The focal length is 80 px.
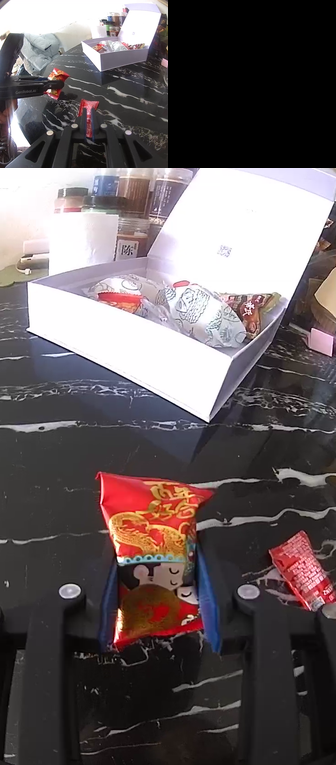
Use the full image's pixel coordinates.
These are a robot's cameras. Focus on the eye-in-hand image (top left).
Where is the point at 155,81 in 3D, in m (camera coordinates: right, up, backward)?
(0.218, 0.014, -0.168)

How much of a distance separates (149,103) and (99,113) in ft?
0.390

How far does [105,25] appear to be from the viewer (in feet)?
1.333

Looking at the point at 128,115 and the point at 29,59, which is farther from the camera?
the point at 29,59

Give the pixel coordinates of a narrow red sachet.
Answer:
[89,107]

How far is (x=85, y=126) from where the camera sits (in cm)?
8.0

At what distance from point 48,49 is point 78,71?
74.6 centimetres

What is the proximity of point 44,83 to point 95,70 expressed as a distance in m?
0.166

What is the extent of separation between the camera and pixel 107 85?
0.195 m

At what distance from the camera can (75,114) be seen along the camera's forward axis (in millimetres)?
152

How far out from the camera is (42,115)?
163 millimetres

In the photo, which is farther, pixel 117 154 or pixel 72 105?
pixel 72 105

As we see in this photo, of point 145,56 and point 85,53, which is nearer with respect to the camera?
point 145,56

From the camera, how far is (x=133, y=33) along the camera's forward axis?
0.891 feet

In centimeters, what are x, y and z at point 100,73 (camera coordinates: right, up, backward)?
(4.9, 3.1, -23.4)

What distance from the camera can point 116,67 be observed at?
0.797ft

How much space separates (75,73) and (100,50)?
0.170 meters

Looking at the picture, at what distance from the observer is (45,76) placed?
29.5 centimetres
